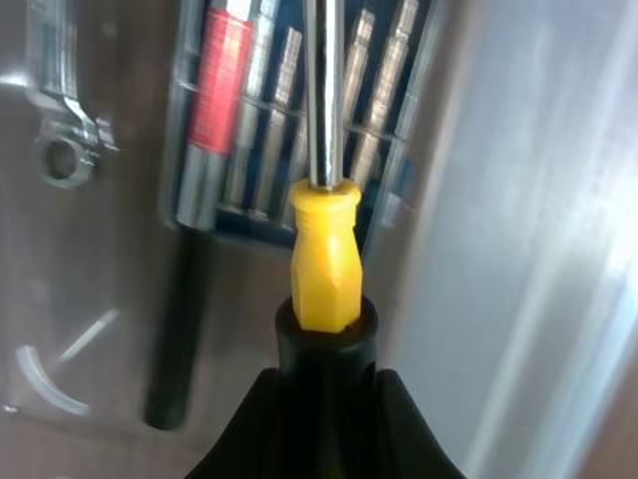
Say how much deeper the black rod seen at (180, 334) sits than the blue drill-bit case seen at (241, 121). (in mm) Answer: Around 32 mm deeper.
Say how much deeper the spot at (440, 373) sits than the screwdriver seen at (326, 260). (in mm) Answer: Around 93 mm deeper.
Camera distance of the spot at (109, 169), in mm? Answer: Approximately 160 mm.
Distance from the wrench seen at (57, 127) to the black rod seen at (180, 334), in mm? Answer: It's about 89 mm.
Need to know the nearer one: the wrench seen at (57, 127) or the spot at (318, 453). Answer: That would be the spot at (318, 453).
